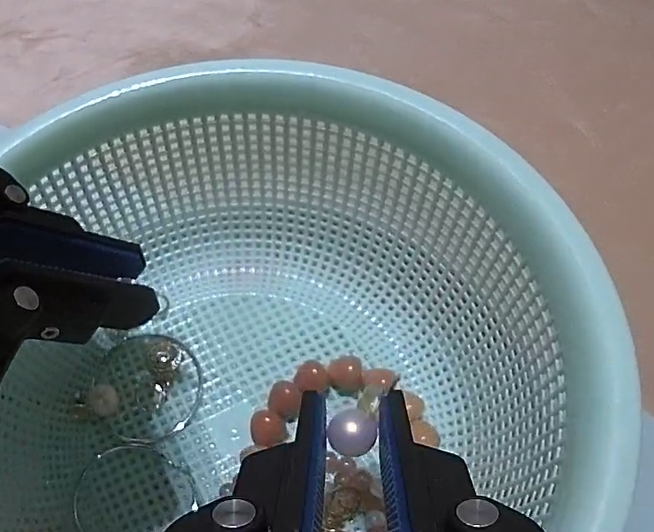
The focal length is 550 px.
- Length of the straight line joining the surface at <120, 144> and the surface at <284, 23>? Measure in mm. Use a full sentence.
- The surface at <120, 144> and the surface at <284, 23> are 218mm apart.
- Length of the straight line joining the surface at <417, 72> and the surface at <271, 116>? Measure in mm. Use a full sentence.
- The surface at <417, 72> and the surface at <271, 116> are 170mm apart.
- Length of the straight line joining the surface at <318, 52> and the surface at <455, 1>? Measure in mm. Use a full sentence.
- The surface at <318, 52> and the surface at <455, 1> are 154mm apart.
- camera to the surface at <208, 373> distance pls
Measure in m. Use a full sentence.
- The estimated depth of the surface at <208, 373> from the camera is 0.192m.
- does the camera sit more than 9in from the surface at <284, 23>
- yes
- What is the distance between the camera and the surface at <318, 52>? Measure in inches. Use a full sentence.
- The camera sees the surface at <318, 52> at a depth of 12.9in.
